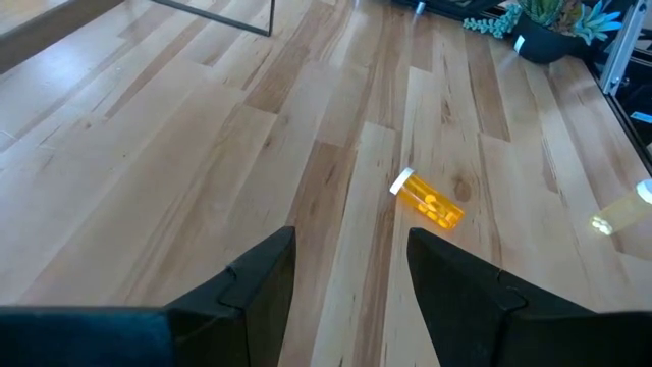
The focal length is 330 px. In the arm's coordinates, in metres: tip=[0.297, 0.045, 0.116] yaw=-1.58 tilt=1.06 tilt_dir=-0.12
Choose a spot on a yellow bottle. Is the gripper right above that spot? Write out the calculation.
Yellow bottle: pixel (630, 209)
Where the gripper would land: (305, 349)
Gap right in the image ≈ 0.289 m
Gap up in the image ≈ 0.120 m
Image right, in the arm's axes = (cos(yaw), sin(yaw)) = (cos(-1.58), sin(-1.58)) = (-0.009, -1.000)
Image up, in the arm's axes = (-sin(yaw), cos(yaw)) = (1.000, -0.009)
Move = gap right × image right + gap up × image up = 0.289 × (-0.009, -1.000) + 0.120 × (1.000, -0.009) = (0.117, -0.290) m
New position = tip + move = (0.297, 0.045) + (0.117, -0.290) = (0.414, -0.245) m
Distance to move = √(0.117² + (-0.290)²) = 0.313 m
Lined up (within 0.02 m)? 0.313 ≥ 0.02, so no
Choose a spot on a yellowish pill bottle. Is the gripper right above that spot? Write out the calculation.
Yellowish pill bottle: pixel (411, 188)
Where the gripper would land: (305, 349)
Gap right in the image ≈ 0.087 m
Gap up in the image ≈ 0.132 m
Image right, in the arm's axes = (cos(yaw), sin(yaw)) = (cos(-1.58), sin(-1.58)) = (-0.009, -1.000)
Image up, in the arm's axes = (-sin(yaw), cos(yaw)) = (1.000, -0.009)
Move = gap right × image right + gap up × image up = 0.087 × (-0.009, -1.000) + 0.132 × (1.000, -0.009) = (0.131, -0.088) m
New position = tip + move = (0.297, 0.045) + (0.131, -0.088) = (0.428, -0.043) m
Distance to move = √(0.131² + (-0.088)²) = 0.158 m
Lined up (within 0.02 m)? 0.158 ≥ 0.02, so no
